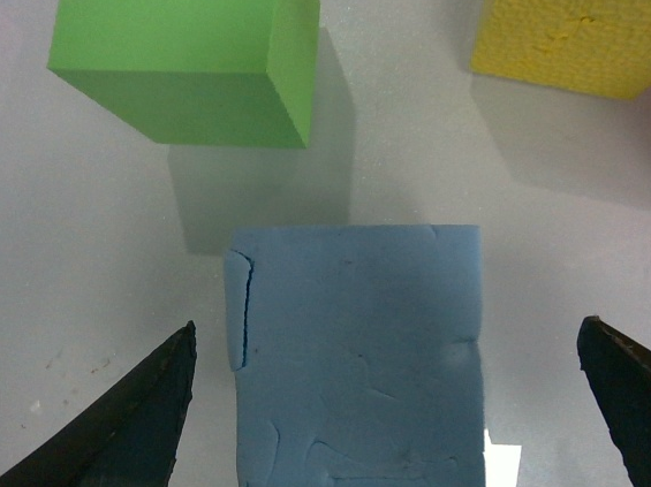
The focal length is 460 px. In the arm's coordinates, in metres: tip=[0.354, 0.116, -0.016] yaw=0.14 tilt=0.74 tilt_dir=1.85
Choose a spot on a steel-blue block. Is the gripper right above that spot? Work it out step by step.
Steel-blue block: at (358, 356)
Where the gripper would land: (367, 332)
Gap right in the picture ≈ -0.002 m
Gap up in the picture ≈ -0.005 m
Picture right, in the arm's axes = (cos(yaw), sin(yaw)) = (cos(0.14), sin(0.14)) = (0.990, 0.140)
Picture up, in the arm's axes = (-sin(yaw), cos(yaw)) = (-0.140, 0.990)
Move = gap right × picture right + gap up × picture up = -0.002 × (0.990, 0.140) + (-0.005) × (-0.140, 0.990) = (-0.001, -0.005) m
Goal = tip + move = (0.354, 0.116) + (-0.001, -0.005) = (0.353, 0.111) m
Length of the move = √((-0.001)² + (-0.005)²) = 0.005 m
Lined up (within 0.02 m)? 0.005 < 0.02, so yes
